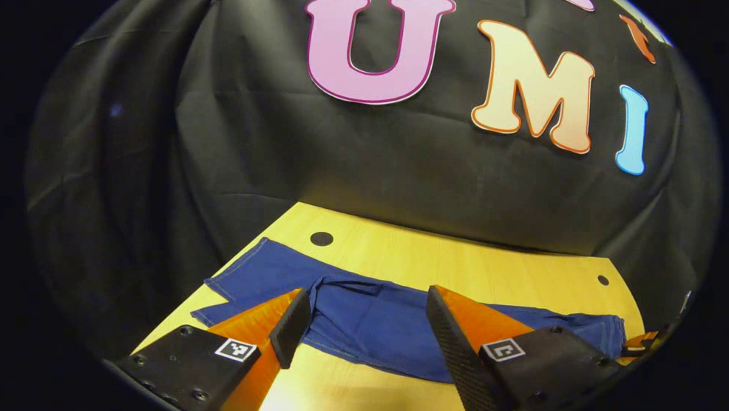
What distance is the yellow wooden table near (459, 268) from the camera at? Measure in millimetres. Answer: 501
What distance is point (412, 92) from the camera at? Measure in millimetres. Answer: 419
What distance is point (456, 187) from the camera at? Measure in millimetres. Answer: 522
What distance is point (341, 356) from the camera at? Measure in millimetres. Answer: 295
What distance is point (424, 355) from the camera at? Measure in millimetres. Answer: 291
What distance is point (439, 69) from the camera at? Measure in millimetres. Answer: 374
